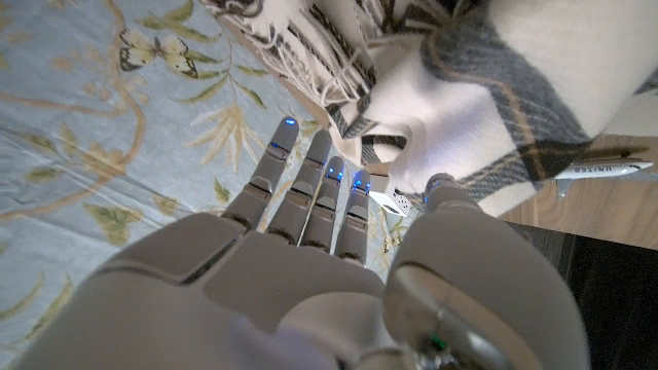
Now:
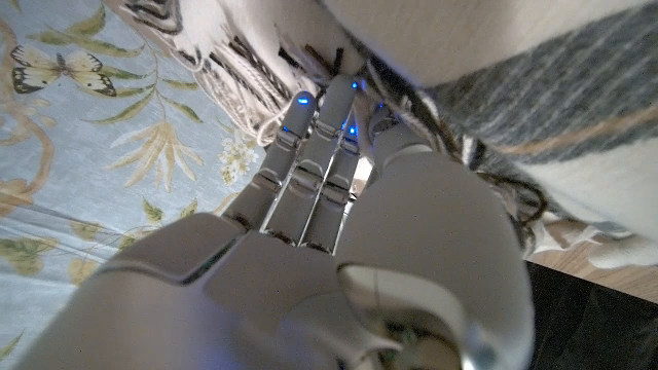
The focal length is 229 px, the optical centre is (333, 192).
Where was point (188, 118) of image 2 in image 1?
[255, 103]
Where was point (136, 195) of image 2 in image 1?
[208, 174]
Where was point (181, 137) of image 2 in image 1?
[248, 120]
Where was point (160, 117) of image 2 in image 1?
[232, 100]
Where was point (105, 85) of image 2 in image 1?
[189, 68]
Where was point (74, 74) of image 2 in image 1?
[166, 56]
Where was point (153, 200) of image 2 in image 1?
[223, 181]
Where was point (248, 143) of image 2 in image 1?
[303, 131]
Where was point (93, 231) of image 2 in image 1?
[171, 207]
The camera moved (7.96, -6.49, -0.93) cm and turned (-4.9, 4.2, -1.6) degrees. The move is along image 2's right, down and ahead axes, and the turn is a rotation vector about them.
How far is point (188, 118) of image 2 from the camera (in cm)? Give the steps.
Match in image 1: (255, 103)
Lens distortion: small
Without the rotation = (255, 103) rotated by (4.9, -4.2, 1.6) degrees = (235, 74)
Parallax in x = 235 − 188 = 47 px
Pixels from centre = 235 − 333 = -98 px
Depth = (focal length × move right − pixels from centre × move ahead) / parallax = (229 × 7.96 − (-98) × (-0.93)) / 47 = (1822.84 − 91.14) / 47 = 1731.7 / 47 = 36.8 cm
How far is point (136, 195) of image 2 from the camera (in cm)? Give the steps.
Match in image 1: (208, 174)
Lens distortion: small
Without the rotation = (208, 174) rotated by (4.9, -4.2, 1.6) degrees = (185, 149)
Parallax in x = 185 − 136 = 49 px
Pixels from centre = 185 − 333 = -148 px
Depth = (focal length × move right − pixels from centre × move ahead) / parallax = (229 × 7.96 − (-148) × (-0.93)) / 49 = (1822.84 − 137.64) / 49 = 1685.2 / 49 = 34.4 cm
